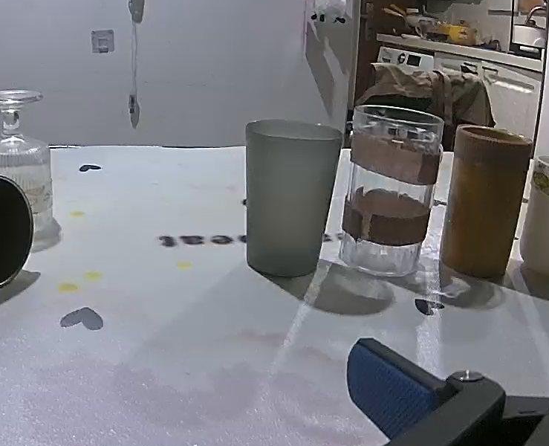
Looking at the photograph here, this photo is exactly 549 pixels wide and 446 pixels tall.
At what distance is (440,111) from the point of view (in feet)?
4.965

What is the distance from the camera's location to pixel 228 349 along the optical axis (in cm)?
33.1

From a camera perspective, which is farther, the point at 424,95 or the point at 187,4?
the point at 424,95

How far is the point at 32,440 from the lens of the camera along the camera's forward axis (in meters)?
0.232

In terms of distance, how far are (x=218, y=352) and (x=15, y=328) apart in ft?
0.426

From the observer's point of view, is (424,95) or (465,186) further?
(424,95)

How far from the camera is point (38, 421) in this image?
0.809 ft

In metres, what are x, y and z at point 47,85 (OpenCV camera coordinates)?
(-0.543, -0.339, 1.242)

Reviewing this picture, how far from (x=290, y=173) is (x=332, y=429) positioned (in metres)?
0.192

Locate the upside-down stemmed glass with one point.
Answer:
(14, 162)

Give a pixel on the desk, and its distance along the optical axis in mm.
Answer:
(166, 340), 333 mm

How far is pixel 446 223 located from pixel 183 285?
0.242 m

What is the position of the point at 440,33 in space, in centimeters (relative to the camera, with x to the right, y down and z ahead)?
(99.4, -107.2, 298.9)

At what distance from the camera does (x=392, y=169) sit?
16.58 inches

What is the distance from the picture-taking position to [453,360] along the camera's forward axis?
342 millimetres

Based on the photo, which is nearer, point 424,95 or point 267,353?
point 267,353

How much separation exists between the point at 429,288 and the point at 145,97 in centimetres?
105.5

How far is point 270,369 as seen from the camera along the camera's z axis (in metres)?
0.318

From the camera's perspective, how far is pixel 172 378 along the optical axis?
298 millimetres
